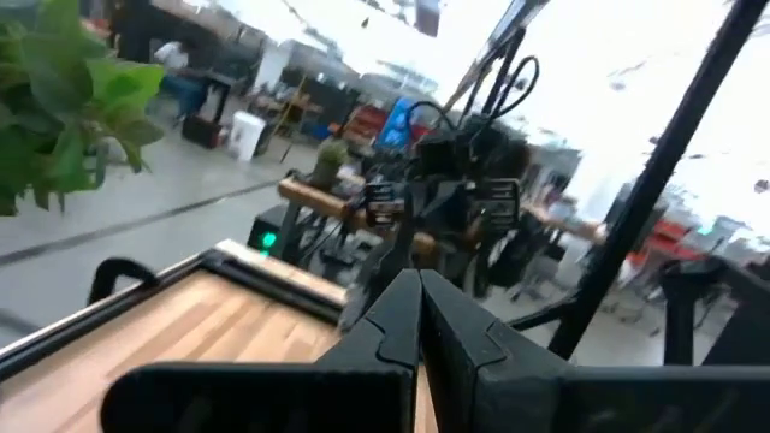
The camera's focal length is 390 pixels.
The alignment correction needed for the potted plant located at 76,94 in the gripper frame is 15.9cm left and 4.9cm up.
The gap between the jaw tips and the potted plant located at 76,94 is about 19.1cm.
